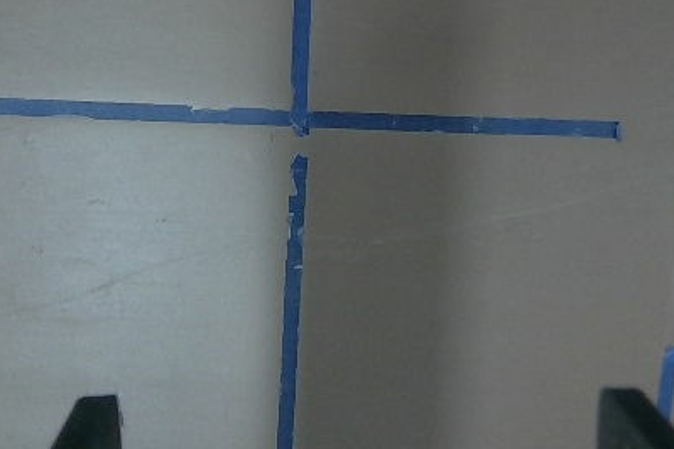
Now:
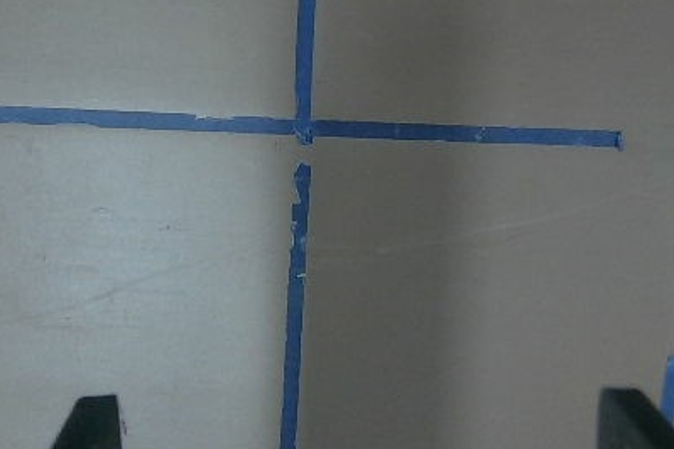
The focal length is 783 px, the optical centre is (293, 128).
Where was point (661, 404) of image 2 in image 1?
[658, 395]
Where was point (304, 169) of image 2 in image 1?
[301, 161]
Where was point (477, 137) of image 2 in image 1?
[474, 128]
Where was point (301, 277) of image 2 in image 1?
[298, 269]
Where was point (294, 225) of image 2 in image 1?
[291, 216]
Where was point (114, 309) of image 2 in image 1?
[110, 302]
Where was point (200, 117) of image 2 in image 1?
[196, 108]
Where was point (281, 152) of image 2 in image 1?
[277, 144]
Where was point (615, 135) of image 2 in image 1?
[613, 126]
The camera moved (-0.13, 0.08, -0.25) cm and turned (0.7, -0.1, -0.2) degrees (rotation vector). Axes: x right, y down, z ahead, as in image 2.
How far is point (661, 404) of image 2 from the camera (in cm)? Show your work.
Match in image 1: (658, 395)
Lens distortion: small
With the camera's turn undone = (658, 395) rotated by (-0.7, 0.1, 0.2) degrees = (660, 407)
Shift in y = 407 - 404 = 3 px, too small to triangulate
Depth by eye ≈ 49.9 cm
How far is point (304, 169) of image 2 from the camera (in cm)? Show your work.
Match in image 1: (301, 161)
Lens distortion: small
With the camera's turn undone = (301, 161) rotated by (-0.7, 0.1, 0.2) degrees = (302, 171)
Shift in x = 302 - 304 = -2 px, too small to triangulate
Depth by eye ≈ 46.8 cm
